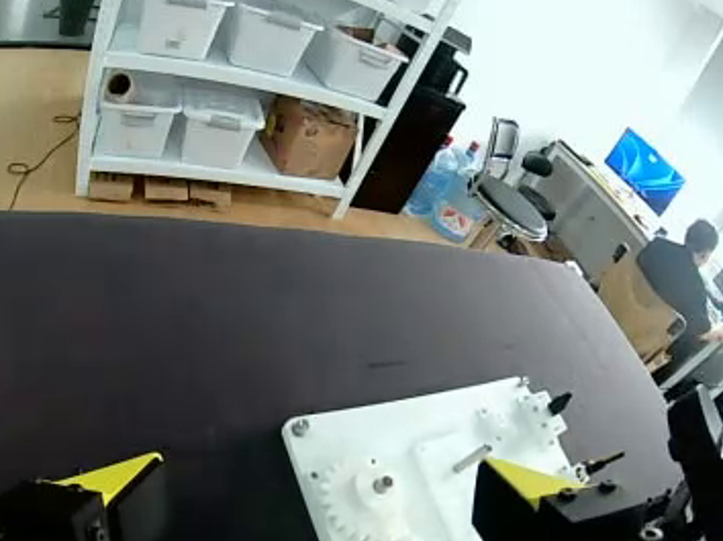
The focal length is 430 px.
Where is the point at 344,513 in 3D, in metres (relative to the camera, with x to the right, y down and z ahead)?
(-0.009, 0.162, 0.256)

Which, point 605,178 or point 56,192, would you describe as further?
point 605,178

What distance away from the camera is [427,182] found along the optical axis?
2.067m

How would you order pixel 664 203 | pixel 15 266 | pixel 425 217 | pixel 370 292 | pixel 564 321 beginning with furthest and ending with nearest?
pixel 664 203 > pixel 425 217 > pixel 564 321 > pixel 370 292 > pixel 15 266

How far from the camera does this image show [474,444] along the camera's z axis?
35.9 cm

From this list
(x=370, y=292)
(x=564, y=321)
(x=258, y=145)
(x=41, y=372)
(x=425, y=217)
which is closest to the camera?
(x=41, y=372)

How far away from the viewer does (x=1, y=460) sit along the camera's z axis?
16.8 centimetres

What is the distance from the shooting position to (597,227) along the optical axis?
2.677 meters

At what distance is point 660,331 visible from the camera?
4.770 ft

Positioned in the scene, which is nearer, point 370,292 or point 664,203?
point 370,292

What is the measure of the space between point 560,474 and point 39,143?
191.9 centimetres

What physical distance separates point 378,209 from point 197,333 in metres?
1.756

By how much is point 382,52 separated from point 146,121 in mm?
845

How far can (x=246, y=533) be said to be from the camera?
0.727 ft

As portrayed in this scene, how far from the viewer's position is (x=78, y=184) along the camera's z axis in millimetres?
1255

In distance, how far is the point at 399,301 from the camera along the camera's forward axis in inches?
18.67

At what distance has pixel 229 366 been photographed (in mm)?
308

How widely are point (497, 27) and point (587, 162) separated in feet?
4.123

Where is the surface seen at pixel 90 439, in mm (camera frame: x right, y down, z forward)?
(-166, 103, 213)

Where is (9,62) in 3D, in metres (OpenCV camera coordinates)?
(-1.941, -1.261, 1.615)

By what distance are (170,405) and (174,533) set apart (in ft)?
0.296

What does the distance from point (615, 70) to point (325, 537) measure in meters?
3.231

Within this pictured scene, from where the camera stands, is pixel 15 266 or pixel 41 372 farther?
pixel 15 266
